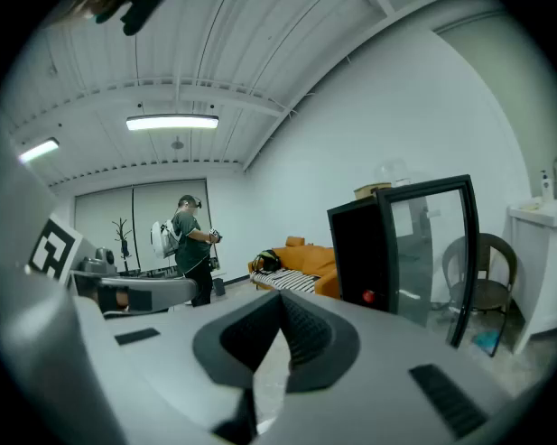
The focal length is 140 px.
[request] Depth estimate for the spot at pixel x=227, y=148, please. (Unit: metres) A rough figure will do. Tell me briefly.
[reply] 2.5 m, roughly.
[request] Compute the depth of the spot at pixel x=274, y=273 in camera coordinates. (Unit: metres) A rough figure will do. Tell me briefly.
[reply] 1.8 m or so.
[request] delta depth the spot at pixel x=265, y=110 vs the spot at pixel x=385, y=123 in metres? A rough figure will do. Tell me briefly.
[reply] Close to 0.8 m.
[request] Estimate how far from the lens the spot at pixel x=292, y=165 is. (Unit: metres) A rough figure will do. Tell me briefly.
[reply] Somewhere near 1.9 m.
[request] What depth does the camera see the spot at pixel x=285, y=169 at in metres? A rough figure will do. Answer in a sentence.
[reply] It's roughly 2.0 m from the lens.
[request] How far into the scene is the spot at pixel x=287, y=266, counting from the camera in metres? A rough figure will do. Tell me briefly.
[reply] Close to 1.9 m.
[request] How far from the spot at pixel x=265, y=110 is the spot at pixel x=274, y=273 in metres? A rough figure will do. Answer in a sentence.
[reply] I get 2.3 m.
